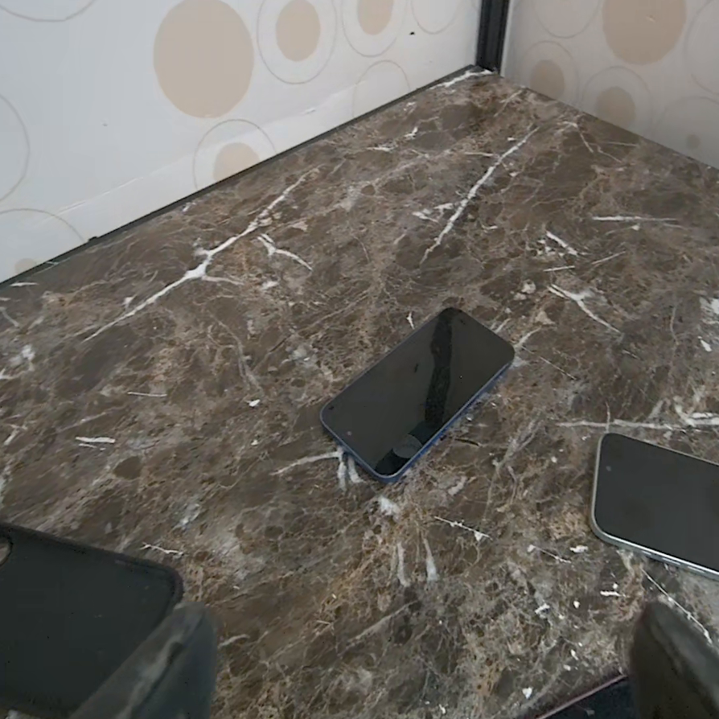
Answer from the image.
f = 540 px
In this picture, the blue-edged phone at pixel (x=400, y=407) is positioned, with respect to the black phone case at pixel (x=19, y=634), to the right.
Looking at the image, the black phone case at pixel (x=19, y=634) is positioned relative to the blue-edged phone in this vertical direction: down.
